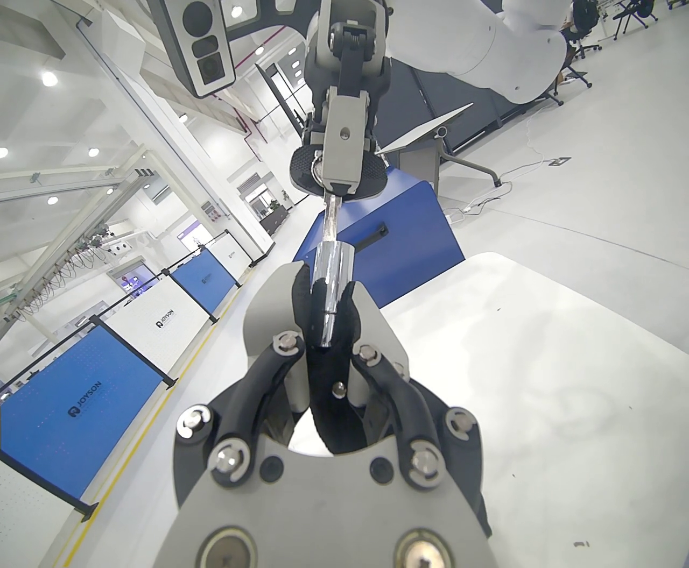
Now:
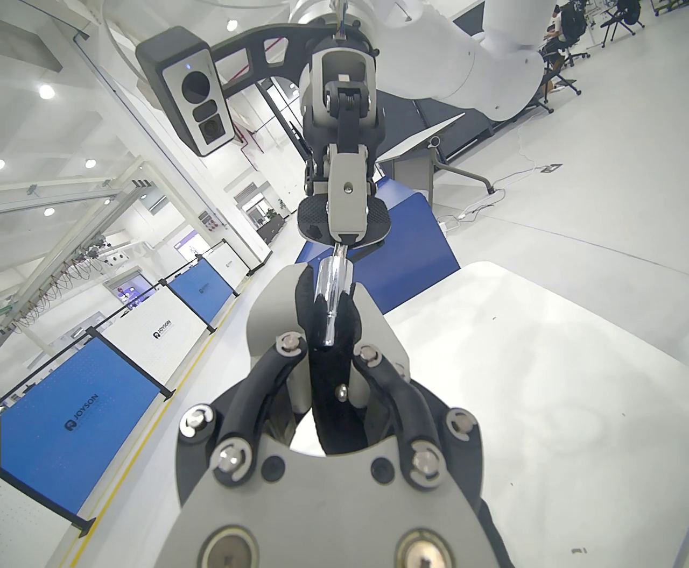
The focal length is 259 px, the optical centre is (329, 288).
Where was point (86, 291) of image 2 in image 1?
[90, 280]
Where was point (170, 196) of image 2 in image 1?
[173, 186]
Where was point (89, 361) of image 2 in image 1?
[92, 349]
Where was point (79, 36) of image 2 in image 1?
[82, 22]
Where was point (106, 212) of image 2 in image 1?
[109, 201]
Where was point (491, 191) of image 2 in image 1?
[497, 184]
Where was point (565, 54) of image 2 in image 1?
[576, 45]
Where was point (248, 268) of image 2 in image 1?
[251, 259]
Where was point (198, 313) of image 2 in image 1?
[200, 303]
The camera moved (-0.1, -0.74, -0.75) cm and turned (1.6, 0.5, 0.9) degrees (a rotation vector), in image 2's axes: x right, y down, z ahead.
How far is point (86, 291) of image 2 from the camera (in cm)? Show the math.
Match in image 1: (90, 280)
Lens distortion: too large to triangulate
Estimated depth ≈ 460.9 cm
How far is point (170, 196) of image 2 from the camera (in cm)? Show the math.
Match in image 1: (173, 186)
Lens distortion: small
Without the rotation = (173, 186) rotated by (-1.6, -0.5, -0.9) degrees = (170, 196)
Shift in x = 170 − 170 = 0 px, too small to triangulate
Estimated depth ≈ 507.9 cm
